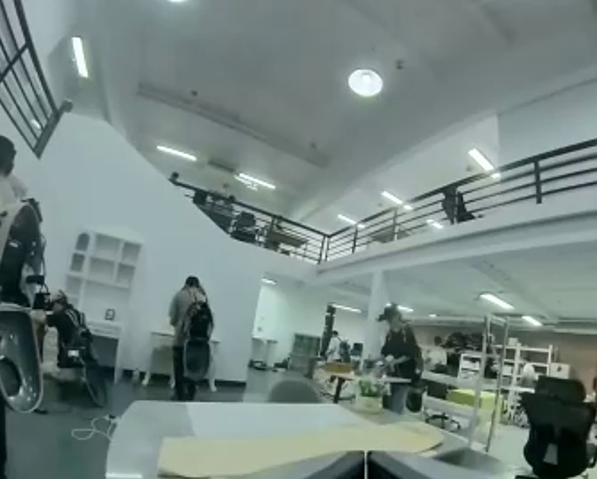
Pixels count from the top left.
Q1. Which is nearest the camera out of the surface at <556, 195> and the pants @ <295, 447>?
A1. The pants @ <295, 447>

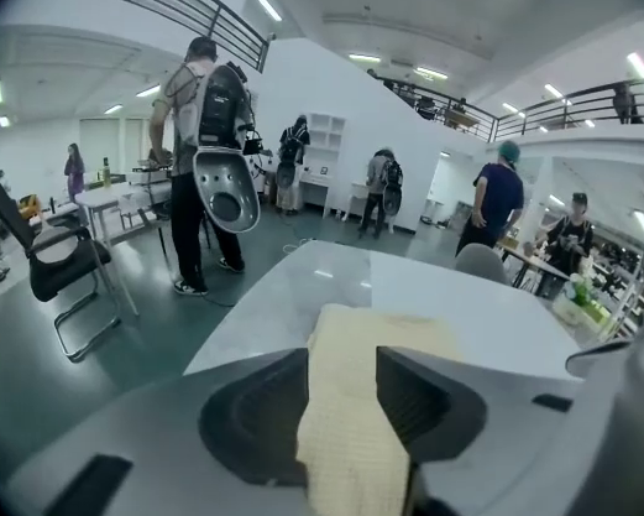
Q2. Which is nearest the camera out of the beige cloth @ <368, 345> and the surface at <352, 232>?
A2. The beige cloth @ <368, 345>

